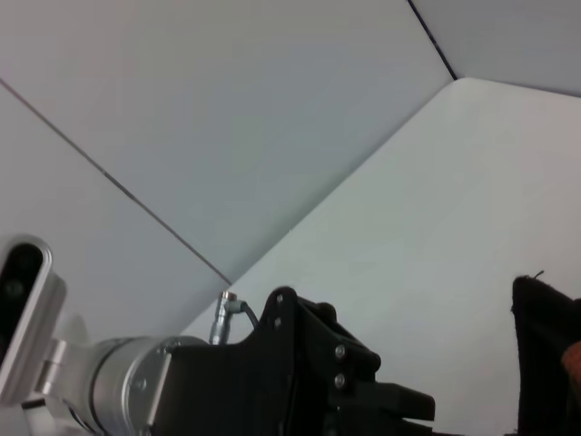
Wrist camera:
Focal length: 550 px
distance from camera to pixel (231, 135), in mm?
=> Around 647 mm.
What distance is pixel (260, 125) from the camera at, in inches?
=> 25.8 in, roughly.
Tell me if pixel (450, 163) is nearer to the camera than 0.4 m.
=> no
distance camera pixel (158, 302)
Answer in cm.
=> Maybe 69.4 cm.
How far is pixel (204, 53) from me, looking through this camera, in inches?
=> Maybe 23.6 in.
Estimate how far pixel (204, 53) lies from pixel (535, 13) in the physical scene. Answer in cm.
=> Approximately 33.1 cm.
